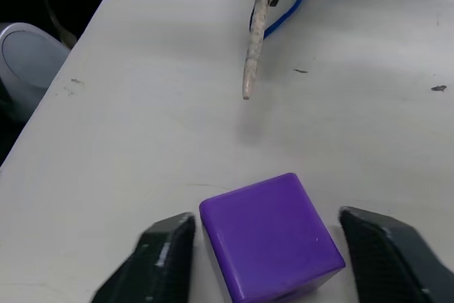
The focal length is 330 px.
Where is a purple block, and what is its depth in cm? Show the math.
Pixel: (275, 251)
Endpoints: (214, 262), (323, 224)
Apparent span = √((323 − 214)² + (262 − 224)²) = 115 px
Real span ≈ 3.1 cm
Distance from the camera = focal length × real span / apparent span = 330 × 3.1 / 115 = 8.9 cm
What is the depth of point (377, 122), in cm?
13.2
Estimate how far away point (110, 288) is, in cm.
7.0
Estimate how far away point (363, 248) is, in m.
0.092
